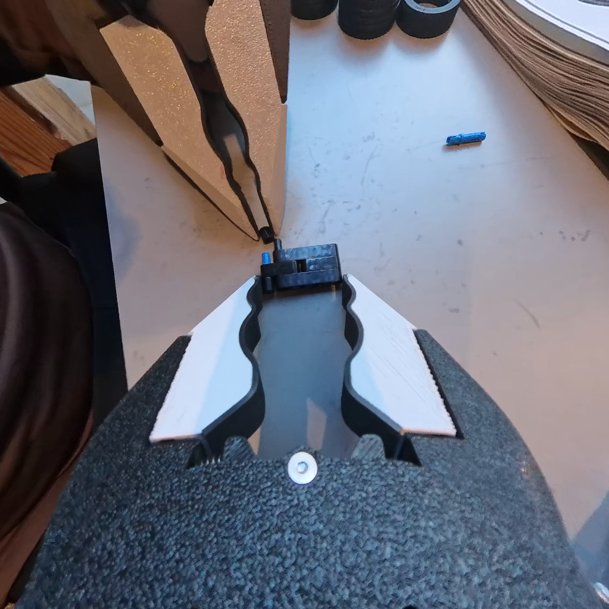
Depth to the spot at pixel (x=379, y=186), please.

6.6 in

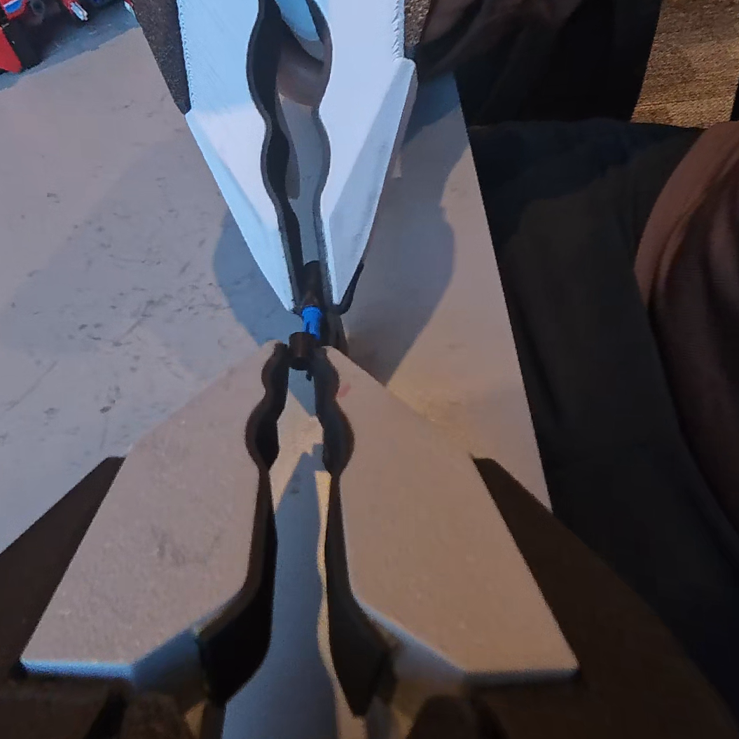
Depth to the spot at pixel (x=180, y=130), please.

10.8 in

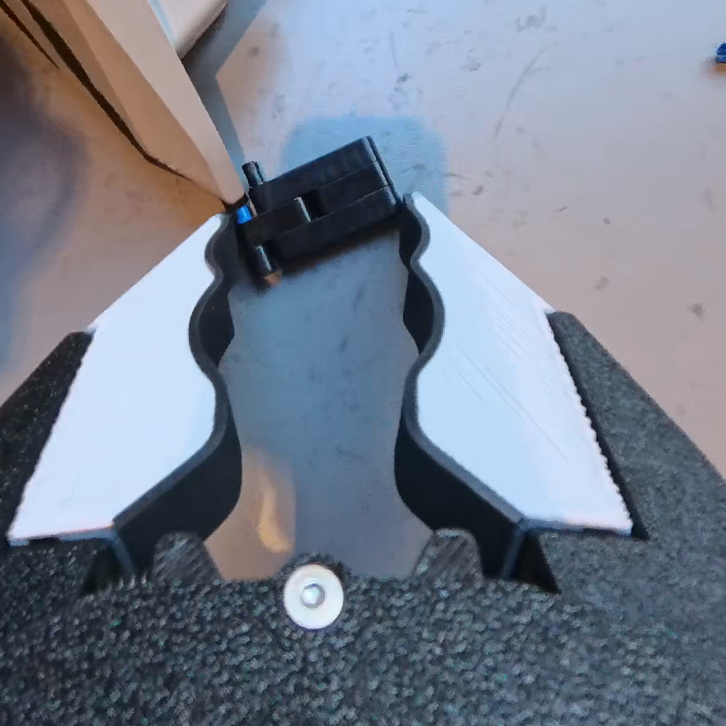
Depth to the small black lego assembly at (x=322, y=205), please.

5.6 in

